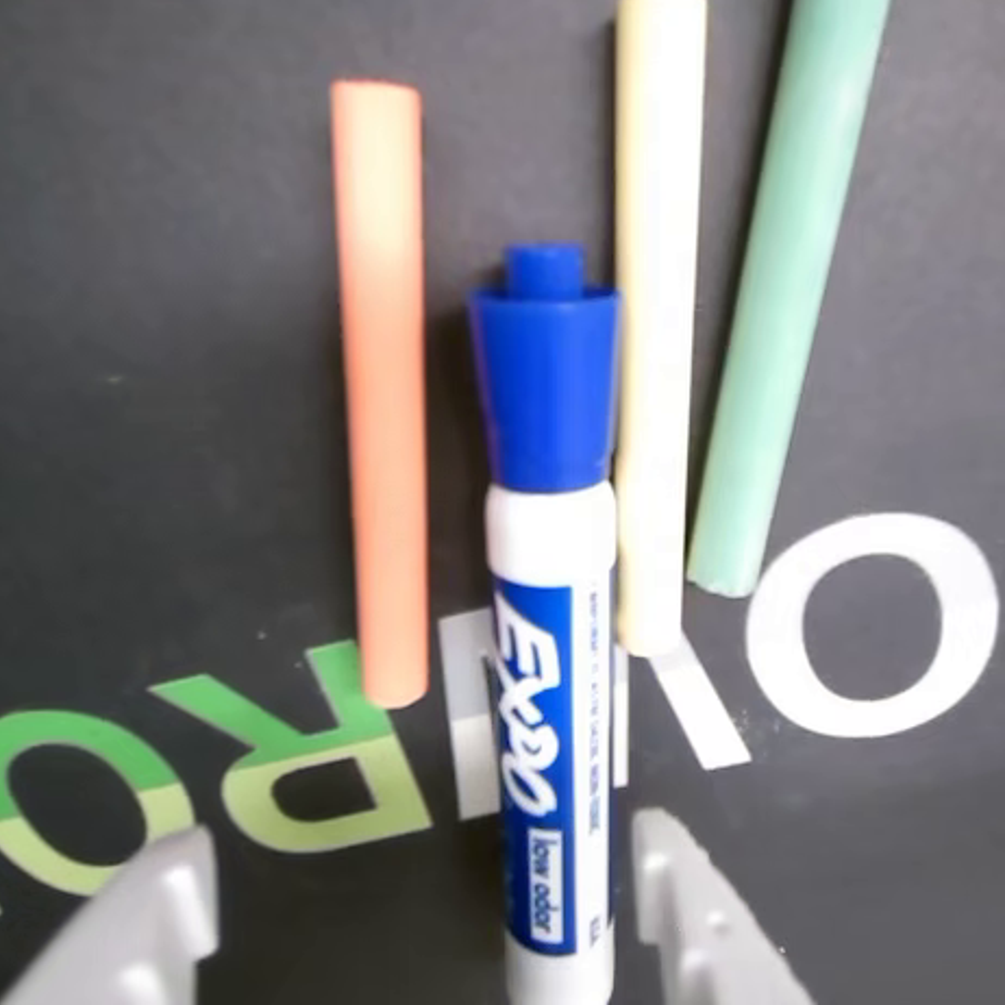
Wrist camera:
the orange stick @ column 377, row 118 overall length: 3.1 inches.
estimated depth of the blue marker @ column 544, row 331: 3.2 inches.
